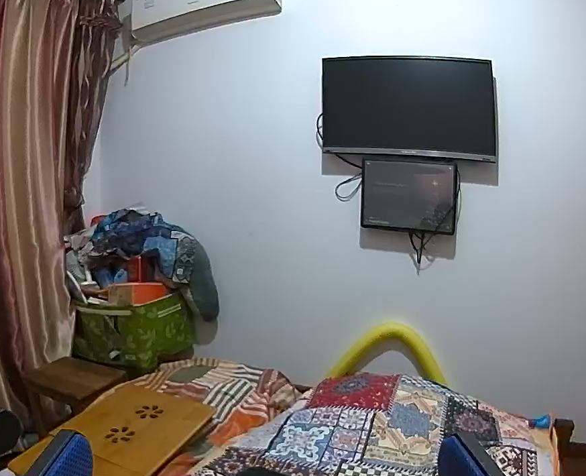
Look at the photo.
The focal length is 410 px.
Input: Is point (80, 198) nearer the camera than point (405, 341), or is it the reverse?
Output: point (405, 341)
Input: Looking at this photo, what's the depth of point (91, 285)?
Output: 6.0 feet
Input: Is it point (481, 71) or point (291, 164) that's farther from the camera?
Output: point (291, 164)
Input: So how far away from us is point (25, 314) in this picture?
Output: 5.1 feet
